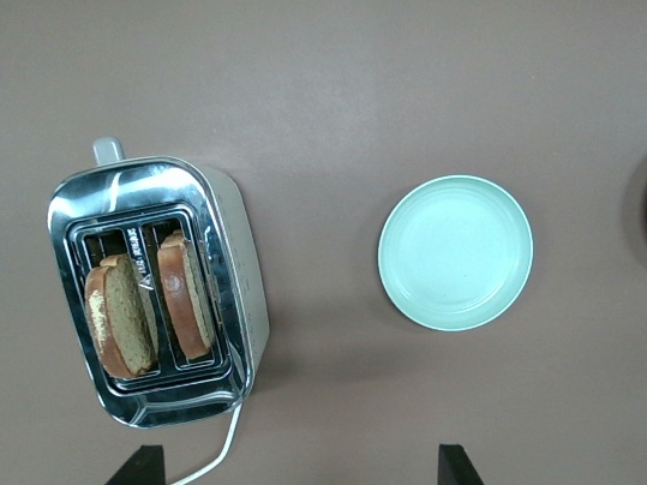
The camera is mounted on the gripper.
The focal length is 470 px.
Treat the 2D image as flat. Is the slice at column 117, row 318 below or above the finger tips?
above
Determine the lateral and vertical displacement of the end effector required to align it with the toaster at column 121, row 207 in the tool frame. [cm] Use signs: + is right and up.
(-17.4, 10.3)
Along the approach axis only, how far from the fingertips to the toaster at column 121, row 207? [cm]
24.8
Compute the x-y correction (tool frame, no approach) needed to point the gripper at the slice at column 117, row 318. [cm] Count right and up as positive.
(-17.1, 0.9)
